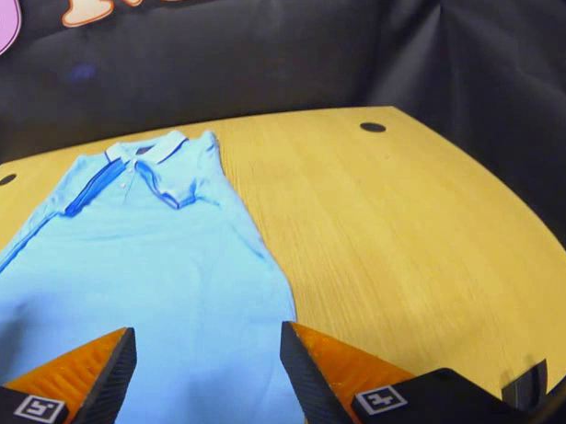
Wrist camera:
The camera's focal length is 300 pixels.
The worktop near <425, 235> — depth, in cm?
31.3 cm
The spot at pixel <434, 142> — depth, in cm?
51.9 cm
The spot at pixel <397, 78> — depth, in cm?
68.7 cm
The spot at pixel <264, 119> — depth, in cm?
62.4 cm
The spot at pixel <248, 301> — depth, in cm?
25.1 cm
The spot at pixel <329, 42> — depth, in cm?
57.5 cm
